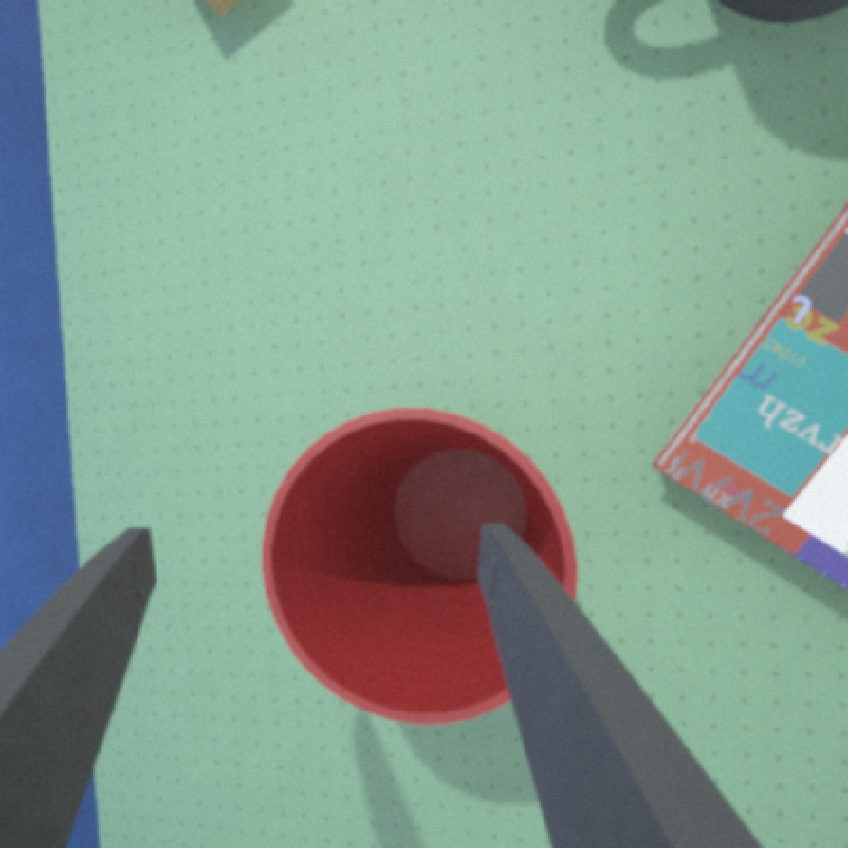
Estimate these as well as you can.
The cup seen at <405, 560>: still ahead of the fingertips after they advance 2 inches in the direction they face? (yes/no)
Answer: Yes.
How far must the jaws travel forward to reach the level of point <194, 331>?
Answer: 169 millimeters.
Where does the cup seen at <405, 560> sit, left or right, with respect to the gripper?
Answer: Right.
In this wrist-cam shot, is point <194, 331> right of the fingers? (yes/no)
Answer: No.
